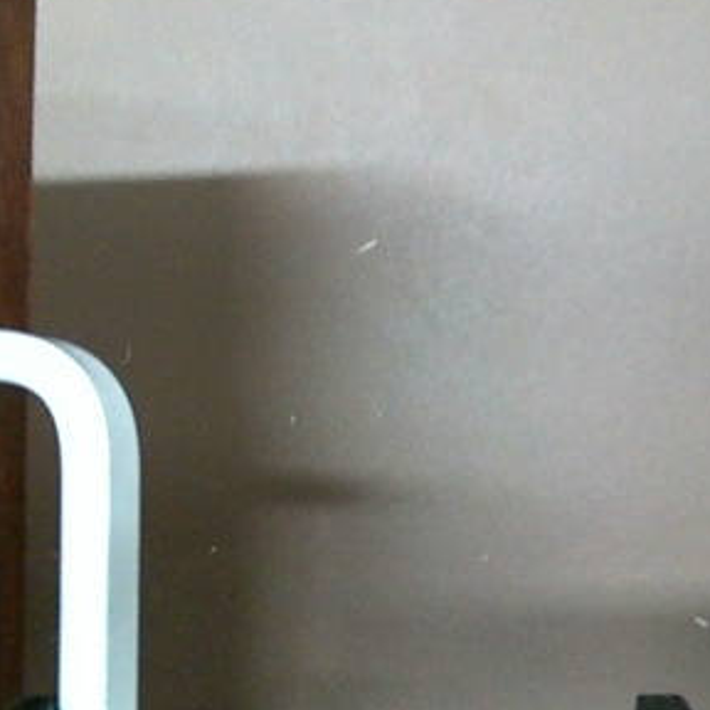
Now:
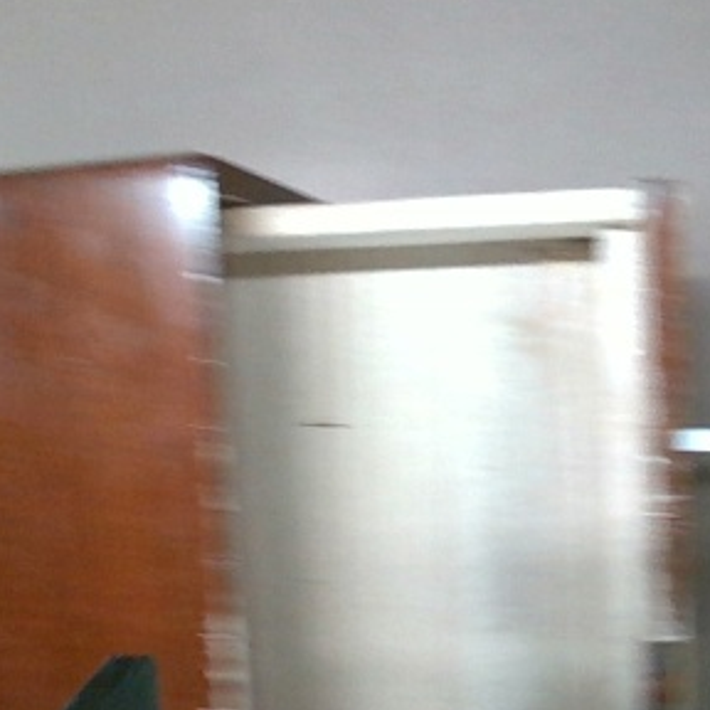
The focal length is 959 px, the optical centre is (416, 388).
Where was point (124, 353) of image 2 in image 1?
out of view
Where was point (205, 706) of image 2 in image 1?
out of view
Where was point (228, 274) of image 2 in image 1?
out of view
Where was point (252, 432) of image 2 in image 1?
out of view
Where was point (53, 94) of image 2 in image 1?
out of view
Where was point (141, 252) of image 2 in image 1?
out of view
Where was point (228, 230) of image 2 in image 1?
out of view
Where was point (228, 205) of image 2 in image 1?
out of view
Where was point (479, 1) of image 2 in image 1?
out of view
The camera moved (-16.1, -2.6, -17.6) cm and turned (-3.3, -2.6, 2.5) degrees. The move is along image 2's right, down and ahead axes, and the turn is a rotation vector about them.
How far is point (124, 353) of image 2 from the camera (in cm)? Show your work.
In image 1: out of view, so can't triangulate
Depth ≈ 29.3 cm
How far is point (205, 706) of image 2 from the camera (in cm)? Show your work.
In image 1: out of view, so can't triangulate
Depth ≈ 29.4 cm
